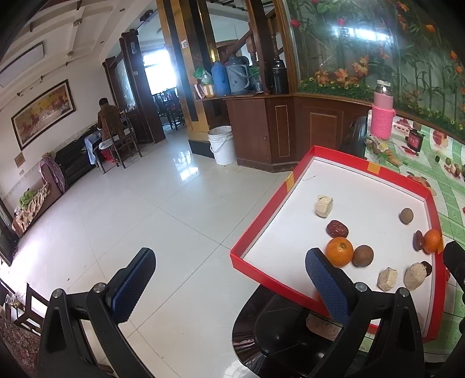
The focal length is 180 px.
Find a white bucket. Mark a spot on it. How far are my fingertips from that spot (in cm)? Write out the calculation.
Where the fingertips would meet: pixel (230, 243), depth: about 13.1 cm
White bucket: pixel (220, 137), depth: about 177.9 cm
Ahead = object depth - fingertip depth = 177.9 - 13.1 = 164.8 cm
Right of the fingertips: about -10.9 cm
Down from the fingertips: about -65.0 cm
Total distance = sqrt(ahead^2 + right^2 + down^2) = sqrt(164.8^2 + (-10.9)^2 + (-65.0)^2) = 177.5 cm
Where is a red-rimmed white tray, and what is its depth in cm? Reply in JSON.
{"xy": [370, 194], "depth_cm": 22.2}
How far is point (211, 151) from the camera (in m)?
2.05
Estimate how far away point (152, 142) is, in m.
3.29
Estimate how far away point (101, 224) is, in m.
1.54
